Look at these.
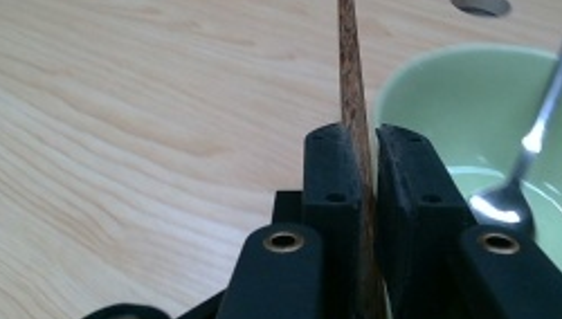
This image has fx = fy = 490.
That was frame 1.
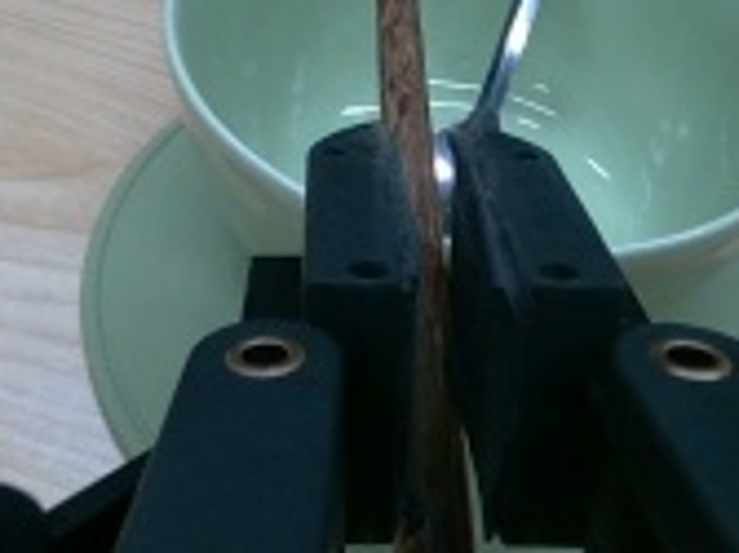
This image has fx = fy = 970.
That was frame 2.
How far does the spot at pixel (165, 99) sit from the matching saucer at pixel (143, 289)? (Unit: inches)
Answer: 2.7
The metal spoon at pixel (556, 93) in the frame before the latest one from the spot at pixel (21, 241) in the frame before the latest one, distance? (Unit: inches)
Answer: 9.6
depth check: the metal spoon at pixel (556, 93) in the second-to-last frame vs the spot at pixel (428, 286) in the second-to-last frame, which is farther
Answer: metal spoon at pixel (556, 93) in the second-to-last frame
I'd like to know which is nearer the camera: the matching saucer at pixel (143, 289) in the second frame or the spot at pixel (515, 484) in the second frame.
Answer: spot at pixel (515, 484) in the second frame
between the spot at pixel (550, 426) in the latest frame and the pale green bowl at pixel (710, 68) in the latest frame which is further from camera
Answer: pale green bowl at pixel (710, 68) in the latest frame
